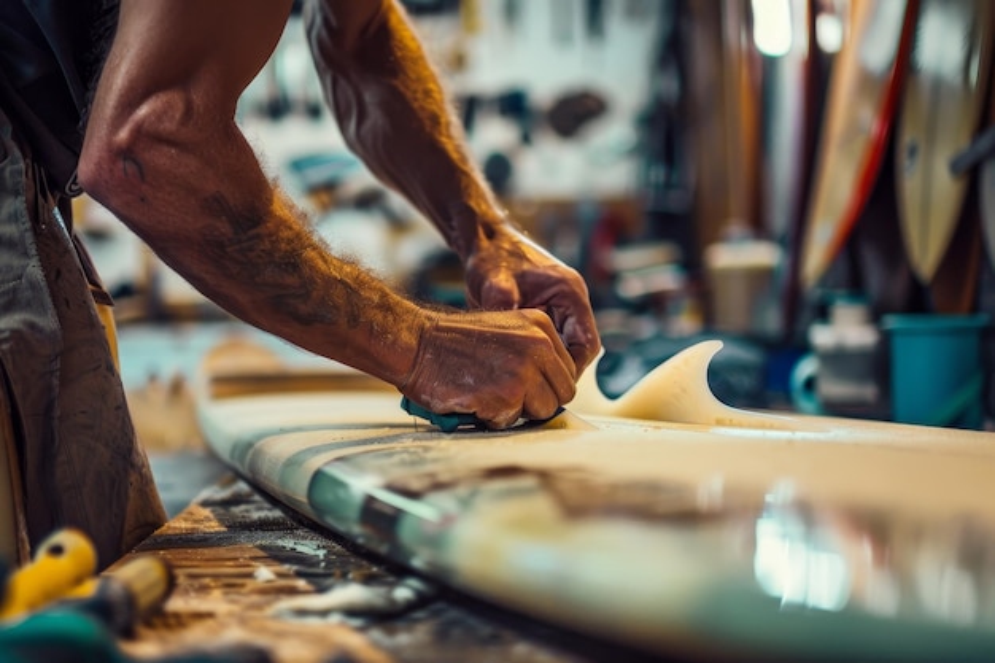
Estimate depth: the blue bucket.
Answer:
338 cm
Pixel [75, 507] — depth?
Answer:
190 cm
Is pixel [538, 552] further away from the camera than pixel [291, 286]? Answer yes or no.
Answer:
No
the depth at pixel [135, 487]?
Answer:
198 cm
